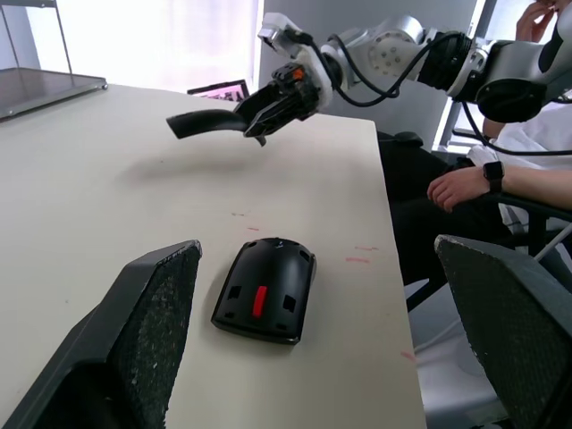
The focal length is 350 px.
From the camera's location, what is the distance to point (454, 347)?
422 millimetres

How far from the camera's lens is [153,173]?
406 millimetres

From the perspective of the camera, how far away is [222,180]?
0.41 m

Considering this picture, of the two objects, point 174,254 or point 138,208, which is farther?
point 138,208

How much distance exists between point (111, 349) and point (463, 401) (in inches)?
16.72

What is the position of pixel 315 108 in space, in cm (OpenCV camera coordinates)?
(3.5, -12.9, 42.5)

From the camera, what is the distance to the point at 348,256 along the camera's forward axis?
30.6 centimetres

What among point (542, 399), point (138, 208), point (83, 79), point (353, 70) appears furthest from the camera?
point (83, 79)

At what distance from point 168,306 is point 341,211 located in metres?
0.31

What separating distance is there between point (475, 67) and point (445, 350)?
1.097ft

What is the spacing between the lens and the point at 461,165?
977 mm

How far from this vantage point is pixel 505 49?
37.6 centimetres

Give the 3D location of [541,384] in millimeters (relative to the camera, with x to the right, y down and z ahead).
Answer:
(46, 30, 63)

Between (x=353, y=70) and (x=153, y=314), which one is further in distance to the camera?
(x=353, y=70)

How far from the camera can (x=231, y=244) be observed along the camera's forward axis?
304 mm

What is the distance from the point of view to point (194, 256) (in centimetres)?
9.5

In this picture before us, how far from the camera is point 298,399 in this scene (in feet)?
0.61

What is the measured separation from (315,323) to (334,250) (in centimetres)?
8.9

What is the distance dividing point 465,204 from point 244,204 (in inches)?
27.73

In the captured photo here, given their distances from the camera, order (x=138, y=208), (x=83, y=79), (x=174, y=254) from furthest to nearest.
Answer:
1. (x=83, y=79)
2. (x=138, y=208)
3. (x=174, y=254)

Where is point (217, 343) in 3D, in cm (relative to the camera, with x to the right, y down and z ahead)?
(-4.1, 7.7, 21.3)

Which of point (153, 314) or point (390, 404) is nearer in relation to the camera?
point (153, 314)

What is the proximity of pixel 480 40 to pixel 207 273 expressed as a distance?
1.280 feet
